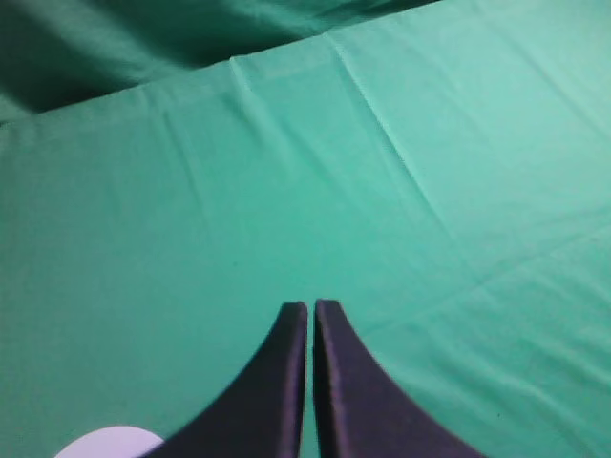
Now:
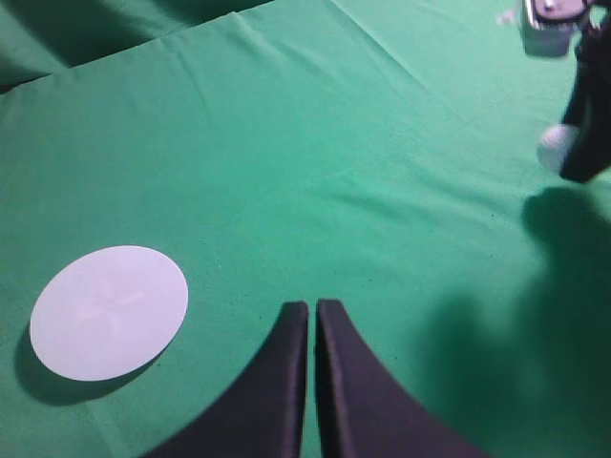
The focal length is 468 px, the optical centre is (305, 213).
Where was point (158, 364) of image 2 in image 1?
out of view
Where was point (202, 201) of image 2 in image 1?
[200, 354]
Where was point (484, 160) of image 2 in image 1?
[494, 338]
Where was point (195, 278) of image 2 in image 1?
out of view
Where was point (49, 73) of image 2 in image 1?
[4, 121]
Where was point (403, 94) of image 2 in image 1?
[416, 227]
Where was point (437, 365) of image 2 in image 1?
out of view
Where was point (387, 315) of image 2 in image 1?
out of view
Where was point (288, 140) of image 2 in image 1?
[294, 276]
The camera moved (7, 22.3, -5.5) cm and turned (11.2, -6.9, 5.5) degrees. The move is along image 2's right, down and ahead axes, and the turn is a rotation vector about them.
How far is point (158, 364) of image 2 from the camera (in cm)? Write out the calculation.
Same point in image 1: out of view, so can't triangulate
Estimated depth ≈ 34.9 cm
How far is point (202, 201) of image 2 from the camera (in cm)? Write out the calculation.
Same point in image 1: (200, 354)
Lens distortion: small
Corrected for the turn = (200, 354) rotated by (-11.2, 6.9, -5.5) degrees = (271, 465)
Disparity in y = 465 − 201 = 264 px
Pixels from centre = 465 − 213 = 252 px
Depth = (focal length × move down − pixels from centre × move ahead) ÷ disparity = (468 × 22.3 − 252 × (-5.5)) ÷ 264 = (10436.4 − (-1386)) ÷ 264 = 11822.4 ÷ 264 = 44.8 cm
